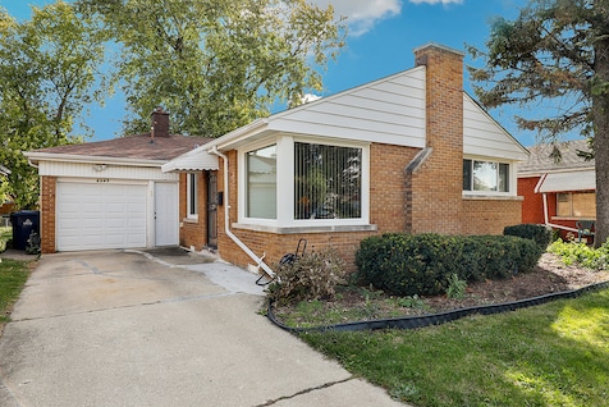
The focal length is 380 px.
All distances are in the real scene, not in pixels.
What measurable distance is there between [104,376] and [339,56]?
23377mm

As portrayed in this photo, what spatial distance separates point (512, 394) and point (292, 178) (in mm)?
4684

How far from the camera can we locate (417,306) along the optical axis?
564 cm

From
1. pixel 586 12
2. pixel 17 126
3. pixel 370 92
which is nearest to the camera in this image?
pixel 370 92

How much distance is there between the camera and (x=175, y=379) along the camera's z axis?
11.4 feet

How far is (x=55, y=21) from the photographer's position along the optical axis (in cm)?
1859

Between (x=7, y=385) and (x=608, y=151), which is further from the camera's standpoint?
(x=608, y=151)

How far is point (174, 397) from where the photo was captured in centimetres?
316

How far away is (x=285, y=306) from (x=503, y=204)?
7.99 metres

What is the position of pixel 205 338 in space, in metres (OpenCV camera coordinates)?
(-1.18, 1.60, 4.45)

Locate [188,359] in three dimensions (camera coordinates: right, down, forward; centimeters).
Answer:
(-122, 163, 391)

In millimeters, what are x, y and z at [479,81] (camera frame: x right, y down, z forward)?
(5141, -3611, 11495)

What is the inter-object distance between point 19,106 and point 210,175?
44.5ft

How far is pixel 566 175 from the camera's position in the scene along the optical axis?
16924 millimetres

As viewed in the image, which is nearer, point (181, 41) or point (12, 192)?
point (12, 192)

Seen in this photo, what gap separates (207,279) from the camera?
7.43 metres

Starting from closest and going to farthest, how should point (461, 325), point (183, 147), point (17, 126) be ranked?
point (461, 325)
point (183, 147)
point (17, 126)

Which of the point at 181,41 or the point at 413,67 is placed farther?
the point at 181,41

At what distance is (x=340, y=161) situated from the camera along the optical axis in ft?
25.1

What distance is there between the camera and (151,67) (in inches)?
820

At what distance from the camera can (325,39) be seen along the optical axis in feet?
75.6

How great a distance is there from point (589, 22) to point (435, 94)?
194 inches

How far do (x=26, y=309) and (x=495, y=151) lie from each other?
1085cm
